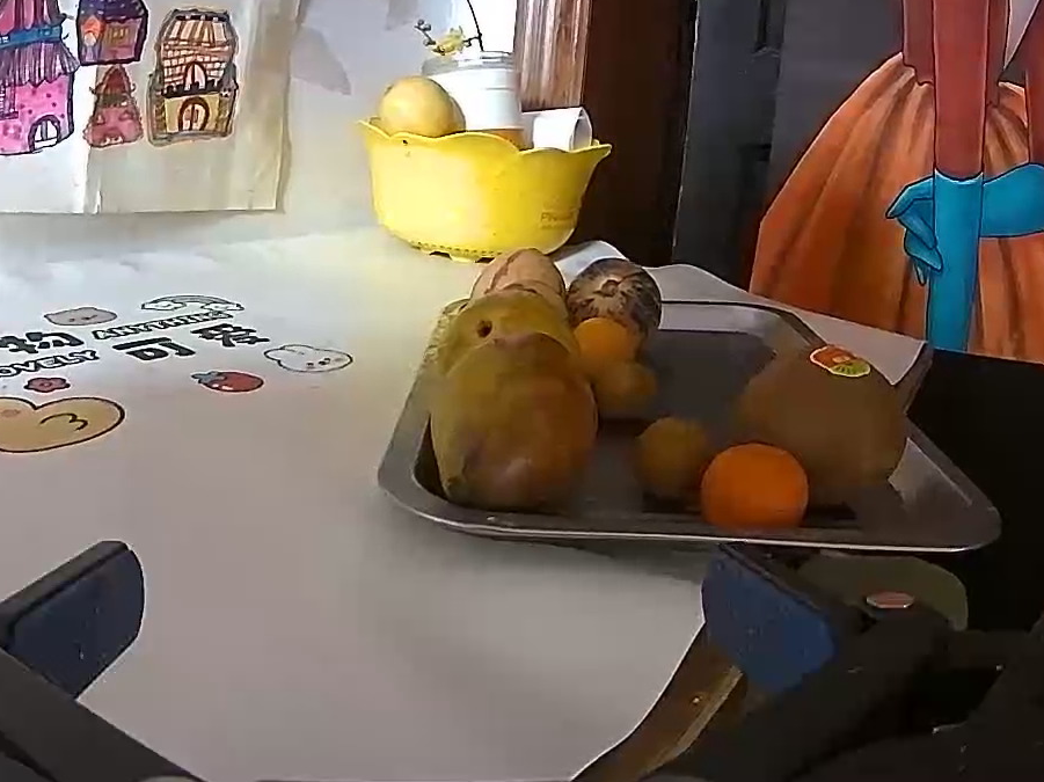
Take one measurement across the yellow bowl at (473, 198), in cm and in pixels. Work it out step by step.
Actual span ≈ 16.5 cm
Opposite edges: (373, 185), (579, 207)
Span in pixels = √((579 - 373)² + (207 - 185)²) = 207 px
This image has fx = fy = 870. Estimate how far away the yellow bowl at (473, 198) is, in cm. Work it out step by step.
Depth = focal length × actual span / span in pixels = 870 × 16.5 / 207 = 69.3 cm
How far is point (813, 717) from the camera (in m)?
0.064
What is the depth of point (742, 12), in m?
0.884
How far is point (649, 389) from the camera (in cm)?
35.2
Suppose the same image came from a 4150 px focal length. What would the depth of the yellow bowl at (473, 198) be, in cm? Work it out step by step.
Depth = focal length × actual span / span in pixels = 4150 × 16.5 / 207 = 330.8 cm
